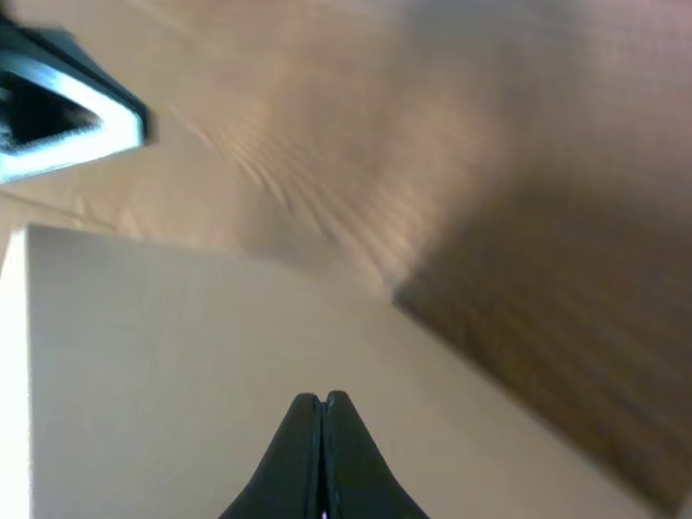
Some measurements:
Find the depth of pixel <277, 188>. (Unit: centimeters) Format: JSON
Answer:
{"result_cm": 46.8}
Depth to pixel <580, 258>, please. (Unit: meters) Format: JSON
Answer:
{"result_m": 0.248}
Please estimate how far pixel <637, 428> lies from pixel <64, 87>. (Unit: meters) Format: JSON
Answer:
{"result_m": 0.287}
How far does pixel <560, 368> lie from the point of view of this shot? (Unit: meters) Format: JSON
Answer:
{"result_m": 0.243}
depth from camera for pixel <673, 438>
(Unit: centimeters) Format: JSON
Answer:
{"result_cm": 20.5}
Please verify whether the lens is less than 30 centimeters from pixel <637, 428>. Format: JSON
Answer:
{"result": true}
